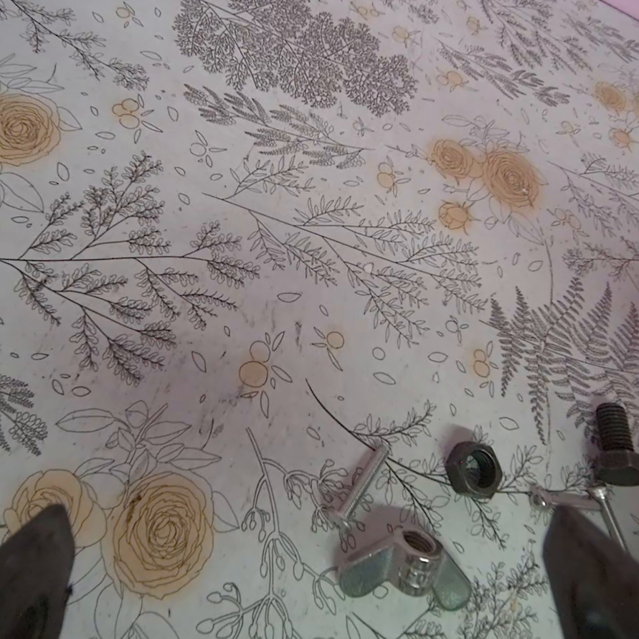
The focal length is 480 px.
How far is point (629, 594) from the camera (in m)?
0.070
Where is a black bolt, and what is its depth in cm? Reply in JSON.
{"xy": [620, 465], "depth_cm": 22.4}
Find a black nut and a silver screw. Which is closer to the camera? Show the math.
Black nut: pixel (472, 462), depth ≈ 21.9 cm
Silver screw: pixel (343, 510), depth ≈ 19.8 cm
Comparison: 19.8 < 21.9
Answer: silver screw
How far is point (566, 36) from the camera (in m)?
0.392
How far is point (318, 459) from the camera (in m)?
0.207
